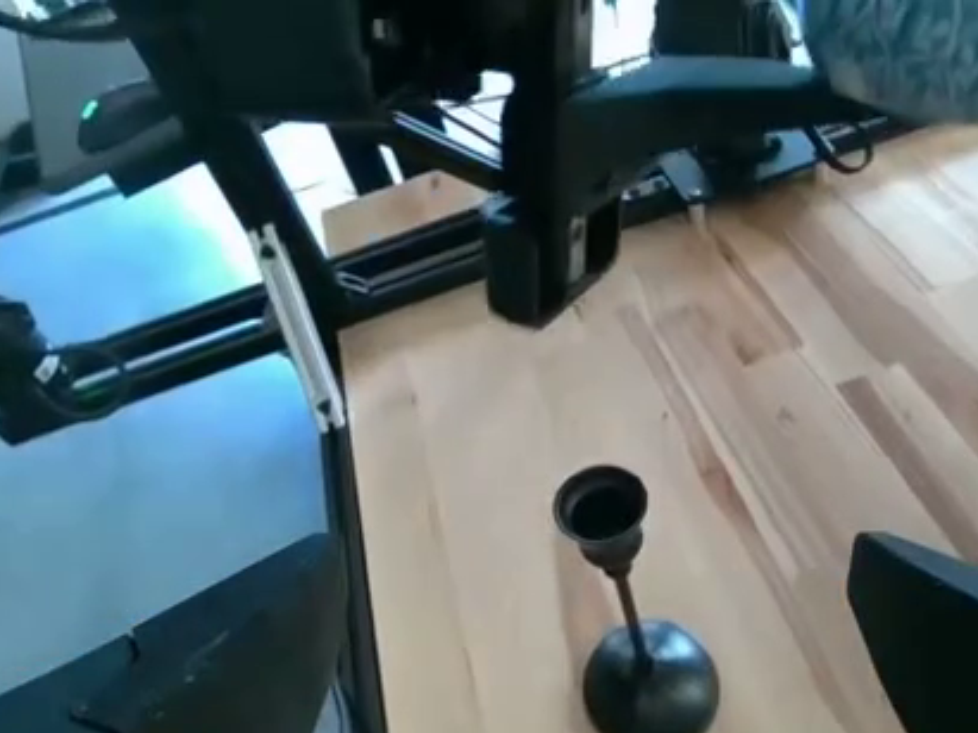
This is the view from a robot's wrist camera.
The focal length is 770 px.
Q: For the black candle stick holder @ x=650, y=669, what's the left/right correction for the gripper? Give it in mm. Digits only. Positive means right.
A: 42
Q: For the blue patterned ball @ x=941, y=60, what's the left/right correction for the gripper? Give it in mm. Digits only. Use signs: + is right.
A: 64
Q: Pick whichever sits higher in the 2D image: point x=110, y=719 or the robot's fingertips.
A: The robot's fingertips
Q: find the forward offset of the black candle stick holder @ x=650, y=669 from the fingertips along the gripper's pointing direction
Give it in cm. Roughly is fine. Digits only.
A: 21
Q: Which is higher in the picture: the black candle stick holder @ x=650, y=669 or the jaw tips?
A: The jaw tips
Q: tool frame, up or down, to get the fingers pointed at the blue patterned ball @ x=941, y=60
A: up
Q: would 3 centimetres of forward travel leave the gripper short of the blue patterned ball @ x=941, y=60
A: Yes
